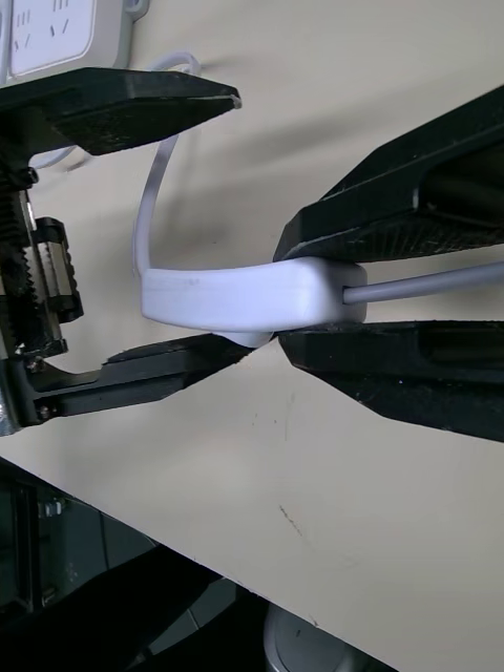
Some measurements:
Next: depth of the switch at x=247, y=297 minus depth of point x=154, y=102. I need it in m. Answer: -0.025 meters
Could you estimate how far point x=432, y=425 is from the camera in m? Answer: 0.060 meters
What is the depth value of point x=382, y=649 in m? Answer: 0.162 meters
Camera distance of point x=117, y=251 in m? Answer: 0.250 meters
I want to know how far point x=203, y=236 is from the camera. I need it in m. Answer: 0.212 meters
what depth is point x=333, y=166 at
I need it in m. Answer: 0.173 meters
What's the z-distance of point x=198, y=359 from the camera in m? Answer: 0.111 meters
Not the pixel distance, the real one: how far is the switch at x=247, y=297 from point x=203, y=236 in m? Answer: 0.138 meters
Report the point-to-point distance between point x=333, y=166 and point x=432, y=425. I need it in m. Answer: 0.142 meters
